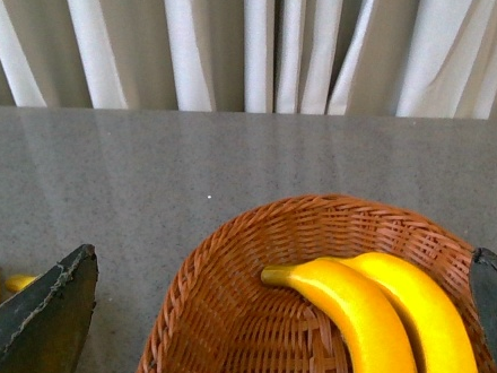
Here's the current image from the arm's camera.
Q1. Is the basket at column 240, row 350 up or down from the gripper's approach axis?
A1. For pointing at the basket at column 240, row 350, the required vertical shift in the tool frame is down.

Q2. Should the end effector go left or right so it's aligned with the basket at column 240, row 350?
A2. Relative to the end effector, the basket at column 240, row 350 falls on the left.

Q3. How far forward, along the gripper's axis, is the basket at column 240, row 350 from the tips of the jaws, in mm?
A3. The gripper's remaining advance to be level with the basket at column 240, row 350 is 137 mm.

